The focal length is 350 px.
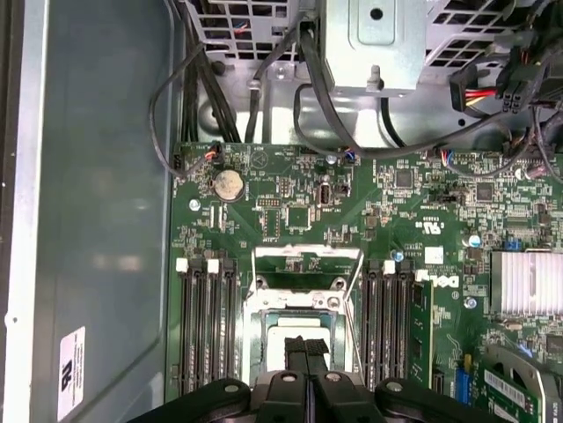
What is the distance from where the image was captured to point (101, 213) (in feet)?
0.50

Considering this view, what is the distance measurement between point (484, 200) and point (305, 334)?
0.16 metres

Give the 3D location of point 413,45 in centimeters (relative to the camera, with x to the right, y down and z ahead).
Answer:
(6.3, -8.2, 16.5)

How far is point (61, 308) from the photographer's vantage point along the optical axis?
0.12 metres

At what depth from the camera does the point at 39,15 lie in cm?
9.5

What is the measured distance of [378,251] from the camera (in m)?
0.24

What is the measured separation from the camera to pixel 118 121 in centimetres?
16.6

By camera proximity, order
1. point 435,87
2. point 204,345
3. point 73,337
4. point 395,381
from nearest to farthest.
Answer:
point 395,381 → point 73,337 → point 204,345 → point 435,87

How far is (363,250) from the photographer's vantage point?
243 millimetres

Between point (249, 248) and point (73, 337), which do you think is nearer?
point (73, 337)

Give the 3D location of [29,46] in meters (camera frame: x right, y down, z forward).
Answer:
(-0.069, -0.047, 0.095)

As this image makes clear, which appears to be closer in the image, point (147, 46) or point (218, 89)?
point (147, 46)

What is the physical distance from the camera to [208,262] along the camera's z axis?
0.741 ft

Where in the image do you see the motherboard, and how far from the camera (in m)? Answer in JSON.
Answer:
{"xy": [289, 203], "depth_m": 0.244}

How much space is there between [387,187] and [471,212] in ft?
0.20

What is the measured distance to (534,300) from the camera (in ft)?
0.77

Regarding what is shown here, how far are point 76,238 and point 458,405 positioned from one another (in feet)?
0.46

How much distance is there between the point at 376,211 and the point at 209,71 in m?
0.16
